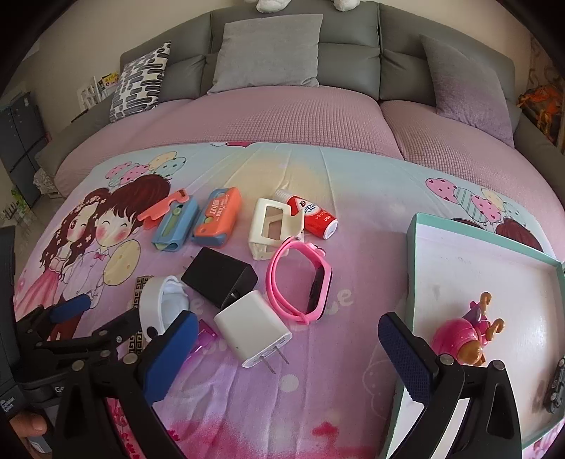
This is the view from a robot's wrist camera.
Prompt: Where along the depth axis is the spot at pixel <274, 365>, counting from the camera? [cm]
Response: ~14.3 cm

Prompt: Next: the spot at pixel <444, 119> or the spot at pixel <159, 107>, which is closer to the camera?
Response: the spot at pixel <444, 119>

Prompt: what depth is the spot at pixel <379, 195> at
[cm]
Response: ~23.5 cm

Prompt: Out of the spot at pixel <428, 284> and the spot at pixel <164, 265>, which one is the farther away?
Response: the spot at pixel <164, 265>

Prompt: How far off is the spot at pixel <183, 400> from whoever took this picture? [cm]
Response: ~12.5 cm

